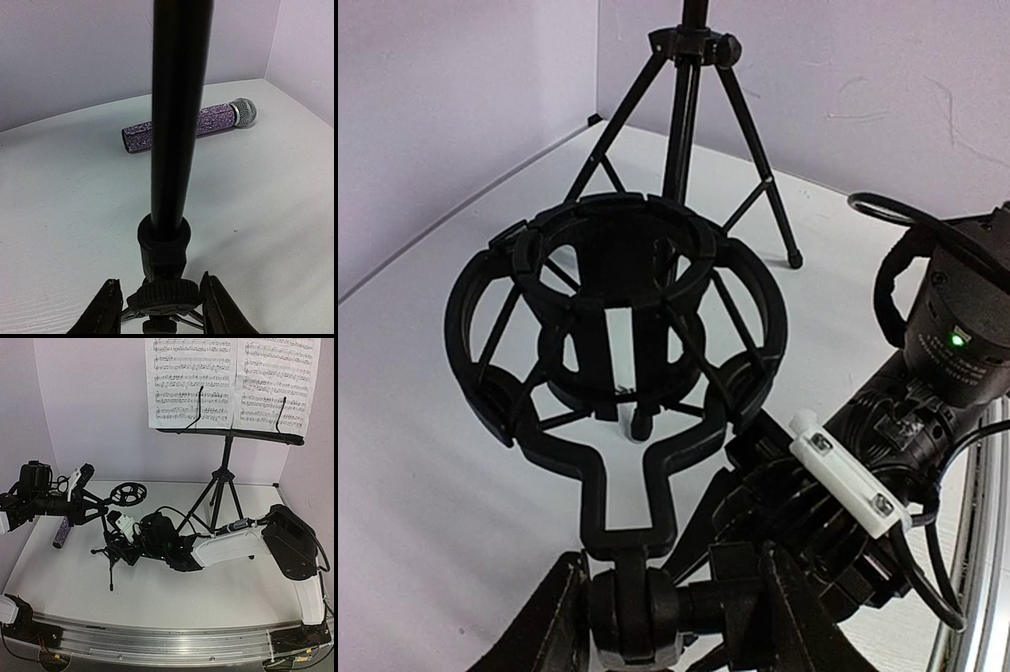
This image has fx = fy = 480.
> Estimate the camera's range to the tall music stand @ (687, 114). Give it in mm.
Looks like 328 mm.
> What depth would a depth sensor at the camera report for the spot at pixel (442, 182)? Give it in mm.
Roughly 602 mm from the viewpoint.
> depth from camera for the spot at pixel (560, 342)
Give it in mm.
I'd estimate 125 mm.
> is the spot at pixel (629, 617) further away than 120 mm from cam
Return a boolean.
false
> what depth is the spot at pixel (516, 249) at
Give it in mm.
Estimated at 128 mm.
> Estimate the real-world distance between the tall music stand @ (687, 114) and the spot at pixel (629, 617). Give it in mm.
Around 333 mm.
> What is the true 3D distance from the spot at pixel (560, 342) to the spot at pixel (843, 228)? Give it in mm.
Just about 623 mm.
